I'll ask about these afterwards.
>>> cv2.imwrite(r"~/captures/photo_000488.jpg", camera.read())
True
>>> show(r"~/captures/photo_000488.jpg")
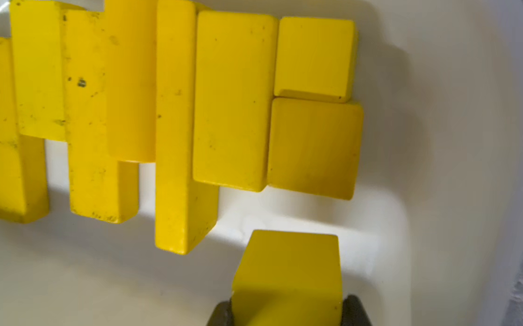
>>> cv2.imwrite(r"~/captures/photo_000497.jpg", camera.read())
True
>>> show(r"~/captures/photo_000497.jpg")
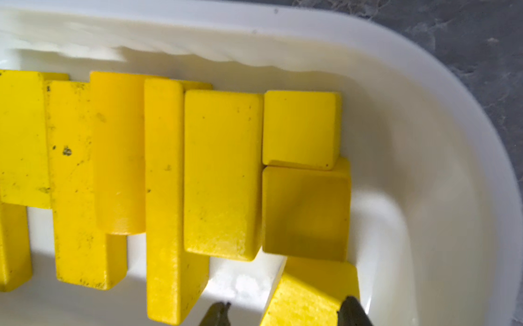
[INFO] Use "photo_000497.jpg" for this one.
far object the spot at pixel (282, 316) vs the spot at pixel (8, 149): the spot at pixel (8, 149)
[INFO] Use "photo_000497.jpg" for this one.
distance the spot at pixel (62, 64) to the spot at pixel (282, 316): 14.4 cm
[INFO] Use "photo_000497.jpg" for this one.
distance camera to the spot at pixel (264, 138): 11.0 cm
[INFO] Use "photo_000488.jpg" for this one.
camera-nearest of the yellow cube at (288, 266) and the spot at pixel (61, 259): the yellow cube at (288, 266)
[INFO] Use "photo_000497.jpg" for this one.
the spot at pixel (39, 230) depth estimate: 17.9 cm
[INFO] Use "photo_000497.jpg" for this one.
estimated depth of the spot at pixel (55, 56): 15.2 cm
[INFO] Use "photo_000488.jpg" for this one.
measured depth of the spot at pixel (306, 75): 10.5 cm
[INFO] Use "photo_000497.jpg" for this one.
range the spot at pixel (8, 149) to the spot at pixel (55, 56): 4.5 cm
